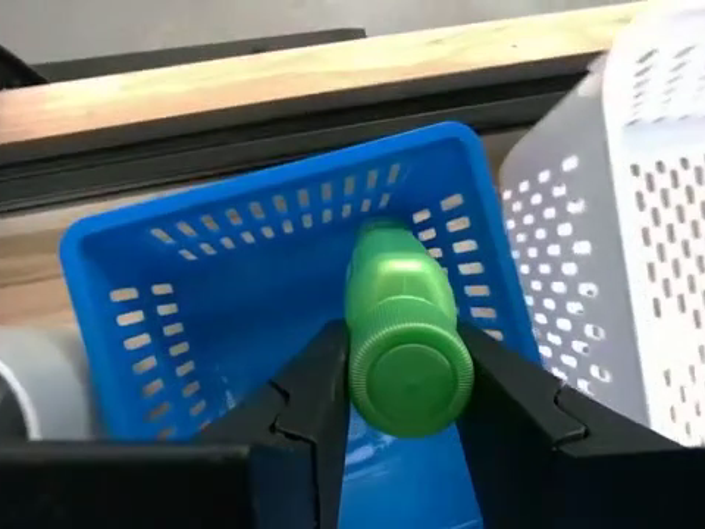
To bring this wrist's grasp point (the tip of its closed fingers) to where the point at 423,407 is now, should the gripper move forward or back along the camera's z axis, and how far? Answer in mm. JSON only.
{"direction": "back", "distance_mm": 29}

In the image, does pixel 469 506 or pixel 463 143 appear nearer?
pixel 463 143

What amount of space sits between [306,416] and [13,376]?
0.221ft

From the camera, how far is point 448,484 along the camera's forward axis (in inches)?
7.11

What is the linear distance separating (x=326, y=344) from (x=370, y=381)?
14 mm

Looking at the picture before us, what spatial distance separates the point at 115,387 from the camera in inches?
4.67

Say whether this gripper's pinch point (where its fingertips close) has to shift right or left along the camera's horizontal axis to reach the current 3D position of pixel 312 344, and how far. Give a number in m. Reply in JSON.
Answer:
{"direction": "left", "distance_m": 0.019}

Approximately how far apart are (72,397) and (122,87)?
12.1 cm

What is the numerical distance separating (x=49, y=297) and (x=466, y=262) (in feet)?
0.49

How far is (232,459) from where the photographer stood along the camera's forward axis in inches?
1.35

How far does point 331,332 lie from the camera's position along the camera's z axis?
3.89 inches

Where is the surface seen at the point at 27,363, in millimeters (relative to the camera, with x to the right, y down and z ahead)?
(-69, 21, 101)

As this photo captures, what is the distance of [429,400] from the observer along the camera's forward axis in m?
0.08

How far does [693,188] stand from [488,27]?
0.11 meters

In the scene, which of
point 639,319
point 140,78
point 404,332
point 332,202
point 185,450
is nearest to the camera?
point 185,450

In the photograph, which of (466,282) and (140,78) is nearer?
(466,282)

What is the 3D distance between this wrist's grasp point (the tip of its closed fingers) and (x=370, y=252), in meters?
0.03

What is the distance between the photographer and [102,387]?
11.8 centimetres

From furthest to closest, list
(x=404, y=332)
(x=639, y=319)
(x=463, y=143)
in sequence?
(x=463, y=143), (x=639, y=319), (x=404, y=332)

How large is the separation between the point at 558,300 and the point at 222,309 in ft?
0.38

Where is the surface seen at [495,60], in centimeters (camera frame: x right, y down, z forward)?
(5.8, -8.2, 19.1)

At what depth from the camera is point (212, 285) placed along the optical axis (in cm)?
17.6

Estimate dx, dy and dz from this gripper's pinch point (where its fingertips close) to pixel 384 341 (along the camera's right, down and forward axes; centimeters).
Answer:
(-0.6, -0.7, -2.9)

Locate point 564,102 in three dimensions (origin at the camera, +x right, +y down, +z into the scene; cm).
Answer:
(5.9, -4.5, 13.0)

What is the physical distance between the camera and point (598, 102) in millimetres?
105

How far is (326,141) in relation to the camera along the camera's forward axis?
169 millimetres

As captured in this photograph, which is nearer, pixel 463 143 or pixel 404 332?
pixel 404 332
